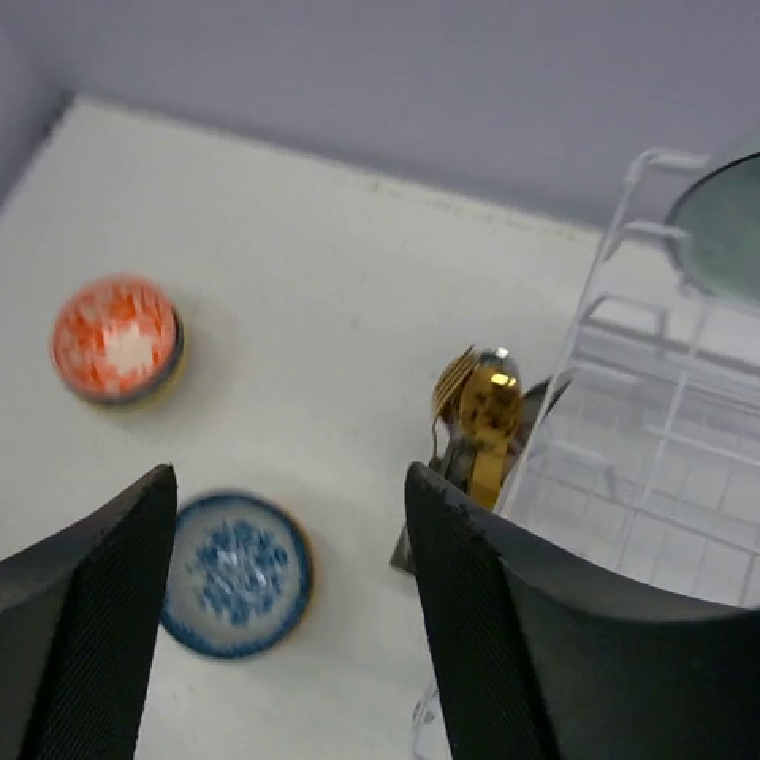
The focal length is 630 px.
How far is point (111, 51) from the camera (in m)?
0.677
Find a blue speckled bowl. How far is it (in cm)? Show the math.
Location: (236, 572)
Opposite edges: (227, 657), (254, 496)
Apparent size = √((254 − 227)² + (657 − 496)²) = 163 px
Real size ≈ 11.7 cm
Distance = focal length × real size ÷ apparent size = 630 × 11.7 ÷ 163 = 45.2 cm
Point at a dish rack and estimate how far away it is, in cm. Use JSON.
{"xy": [664, 459], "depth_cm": 48.6}
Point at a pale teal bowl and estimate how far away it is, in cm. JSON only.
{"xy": [737, 222], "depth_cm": 26.4}
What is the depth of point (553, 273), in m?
0.560
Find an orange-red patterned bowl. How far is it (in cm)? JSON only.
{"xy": [117, 339], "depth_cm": 59.3}
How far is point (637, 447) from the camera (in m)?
0.492
